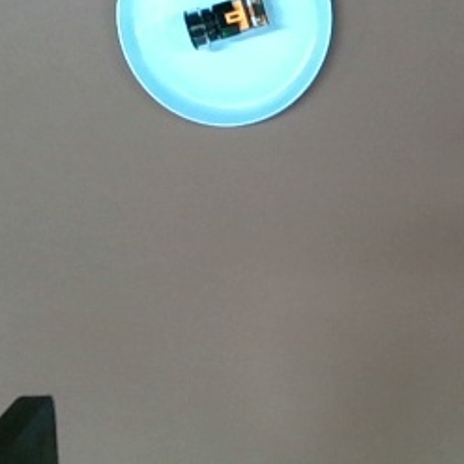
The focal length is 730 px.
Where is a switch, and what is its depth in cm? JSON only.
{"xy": [231, 17], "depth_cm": 60.0}
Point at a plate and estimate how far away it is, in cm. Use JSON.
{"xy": [275, 79], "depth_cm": 64.0}
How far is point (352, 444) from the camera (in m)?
0.716
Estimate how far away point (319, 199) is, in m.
0.666
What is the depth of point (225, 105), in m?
0.647
